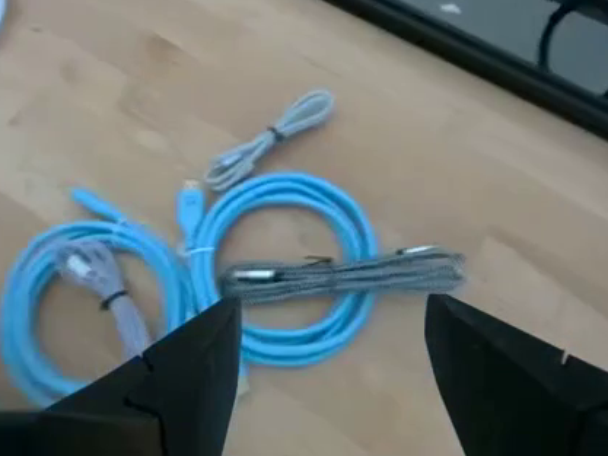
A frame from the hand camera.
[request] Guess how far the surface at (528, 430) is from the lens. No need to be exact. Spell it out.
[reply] Seven centimetres
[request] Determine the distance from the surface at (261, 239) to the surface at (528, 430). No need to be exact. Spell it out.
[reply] Thirty centimetres
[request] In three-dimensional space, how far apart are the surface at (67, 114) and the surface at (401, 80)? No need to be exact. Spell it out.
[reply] Twenty-nine centimetres
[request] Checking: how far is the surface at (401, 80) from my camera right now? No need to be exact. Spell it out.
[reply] Forty-one centimetres
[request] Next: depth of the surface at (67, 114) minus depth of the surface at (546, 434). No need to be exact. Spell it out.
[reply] Thirty-three centimetres
